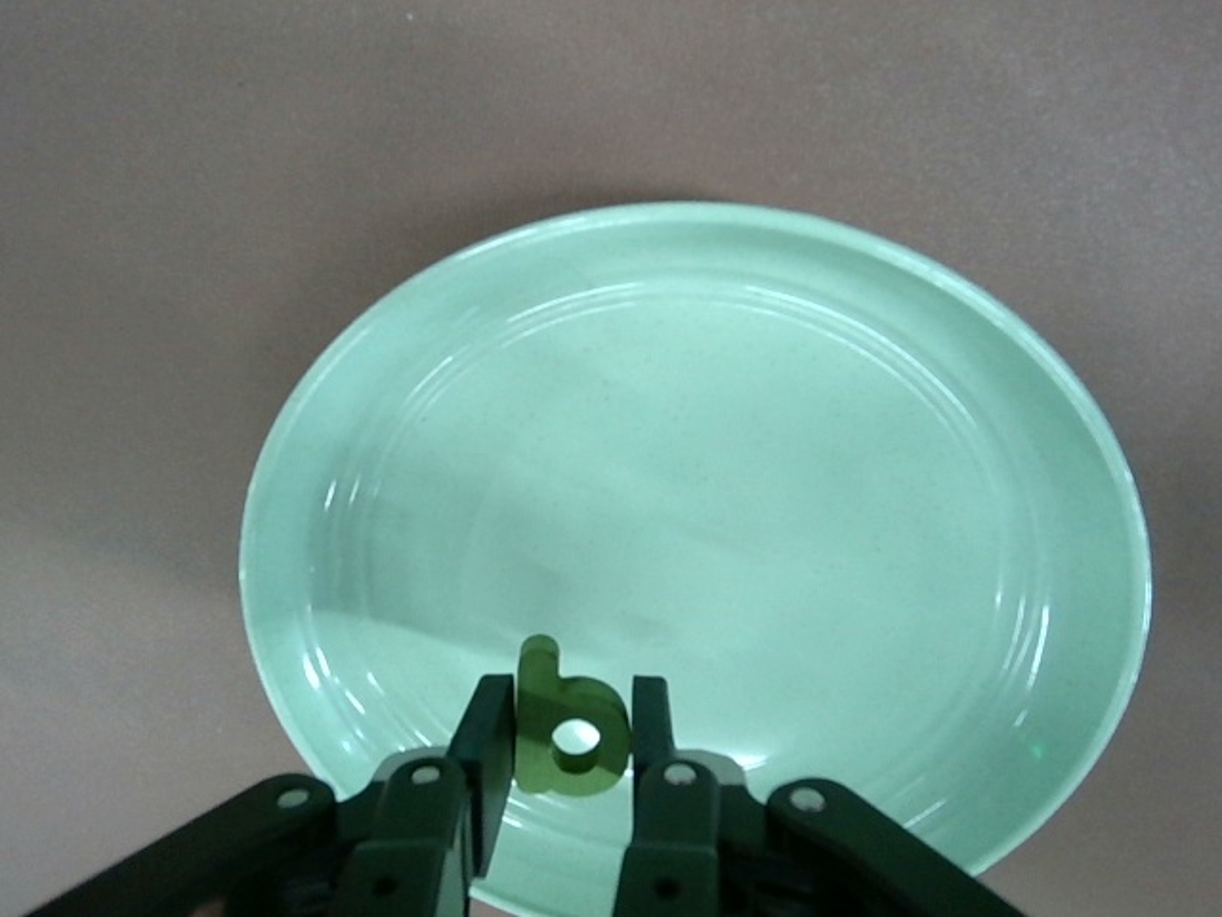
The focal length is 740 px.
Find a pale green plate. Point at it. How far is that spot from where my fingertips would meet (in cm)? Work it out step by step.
Where the fingertips would meet: pixel (570, 746), depth ≈ 16.4 cm
Pale green plate: pixel (802, 423), depth ≈ 16.1 cm
Forward = object depth - fingertip depth = 16.1 - 16.4 = -0.3 cm
Right of the fingertips ≈ 5.1 cm
Down from the fingertips ≈ -7.2 cm
Distance = sqrt(forward^2 + right^2 + down^2) = sqrt((-0.3)^2 + 5.1^2 + (-7.2)^2) = 8.8 cm
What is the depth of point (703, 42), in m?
0.14
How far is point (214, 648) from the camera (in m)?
0.21
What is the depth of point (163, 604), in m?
0.20
